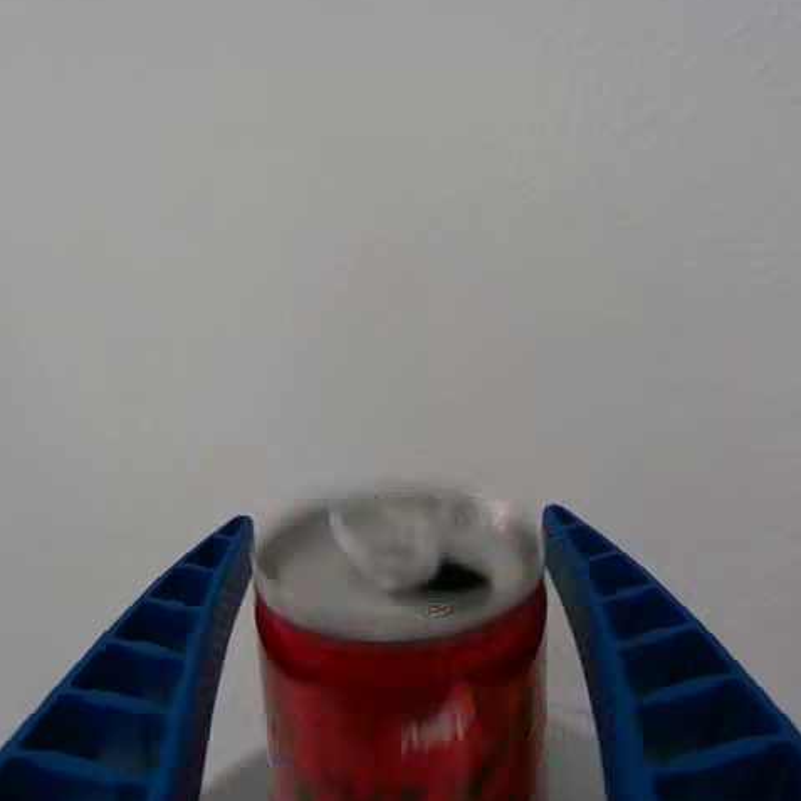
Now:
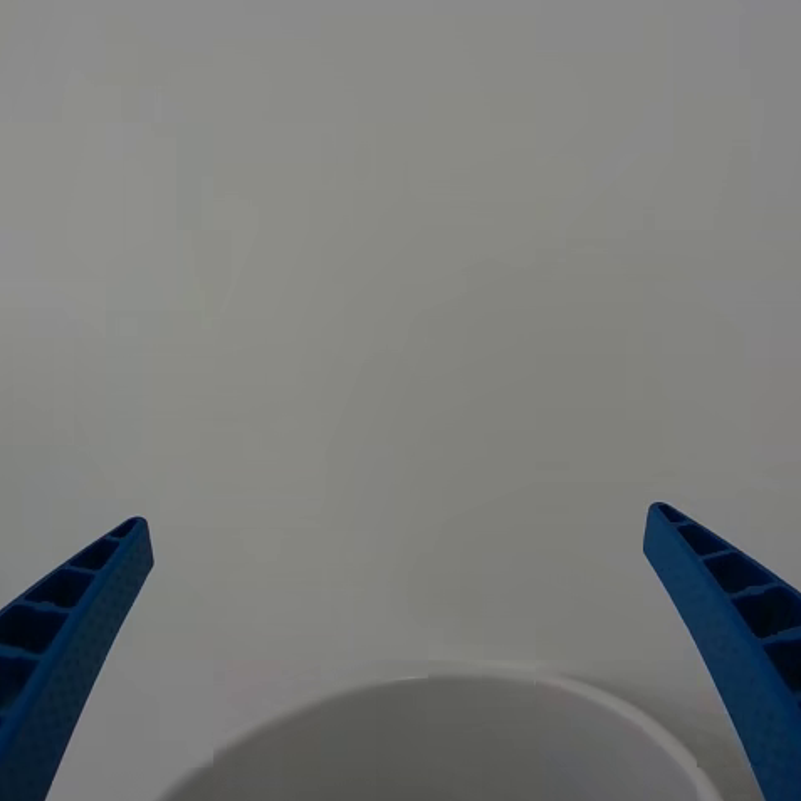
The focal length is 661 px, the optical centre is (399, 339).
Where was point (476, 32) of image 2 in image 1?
out of view
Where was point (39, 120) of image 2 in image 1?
out of view
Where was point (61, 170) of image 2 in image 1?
out of view
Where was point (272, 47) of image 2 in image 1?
out of view
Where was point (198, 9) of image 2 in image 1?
out of view
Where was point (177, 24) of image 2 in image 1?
out of view
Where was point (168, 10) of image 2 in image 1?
out of view
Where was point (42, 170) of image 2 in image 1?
out of view
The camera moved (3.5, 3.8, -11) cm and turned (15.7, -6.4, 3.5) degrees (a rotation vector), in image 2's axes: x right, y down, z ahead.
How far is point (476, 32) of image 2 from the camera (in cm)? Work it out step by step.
Match in image 1: out of view, so can't triangulate
Estimated depth ~ 28.0 cm
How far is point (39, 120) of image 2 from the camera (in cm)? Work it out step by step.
Match in image 1: out of view, so can't triangulate
Estimated depth ~ 41.4 cm
